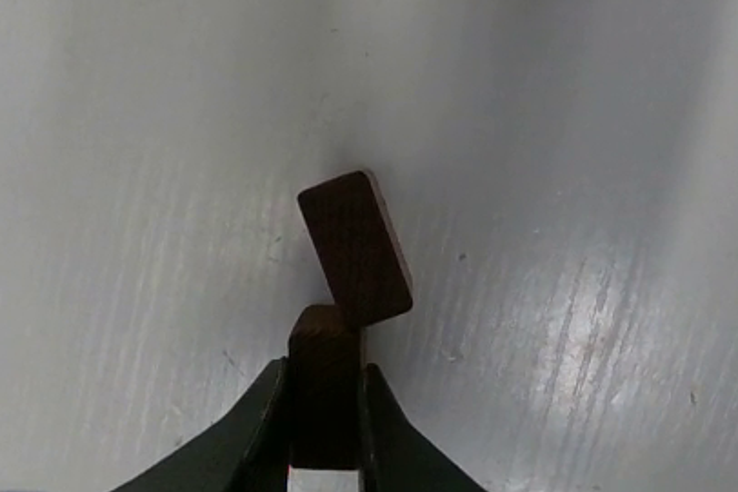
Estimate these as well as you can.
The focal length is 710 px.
Operator: Measure the small dark brown wooden block @ (346, 216) for me, longest side. [centimetres] Return JSON.
Robot: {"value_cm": 2.9}
Operator: For my lab report, what is the width of the small dark brown wooden block @ (346, 216)? [centimetres] Return JSON.
Robot: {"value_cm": 1.5}
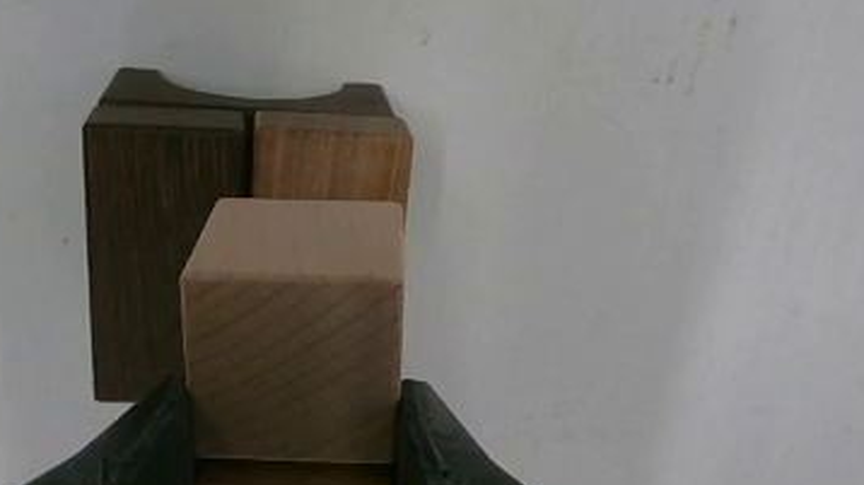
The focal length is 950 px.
Operator: For my lab report, what is the width of the light tan block @ (293, 283)? [centimetres] Return JSON.
Robot: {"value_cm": 2.9}
